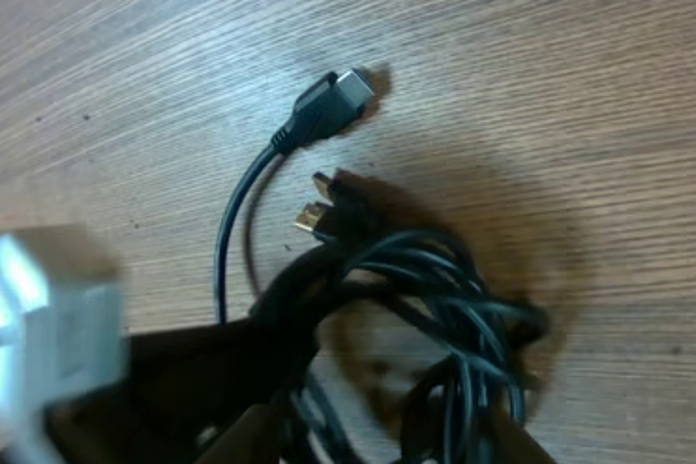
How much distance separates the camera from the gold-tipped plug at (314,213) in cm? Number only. 26.3
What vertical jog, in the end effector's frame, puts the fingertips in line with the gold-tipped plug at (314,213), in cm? down 3.8
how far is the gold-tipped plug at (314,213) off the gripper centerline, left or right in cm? left 3.0
